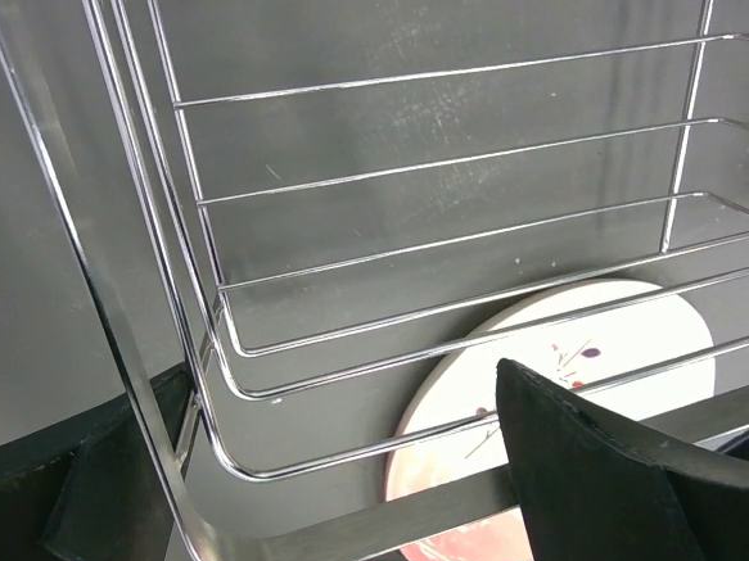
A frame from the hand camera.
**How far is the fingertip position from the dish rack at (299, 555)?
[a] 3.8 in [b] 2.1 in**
[b] 2.1 in

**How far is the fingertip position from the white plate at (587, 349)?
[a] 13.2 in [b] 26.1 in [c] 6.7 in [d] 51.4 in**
[c] 6.7 in

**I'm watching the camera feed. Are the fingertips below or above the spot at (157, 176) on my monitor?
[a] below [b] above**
[a] below

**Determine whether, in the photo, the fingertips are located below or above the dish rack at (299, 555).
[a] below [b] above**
[b] above

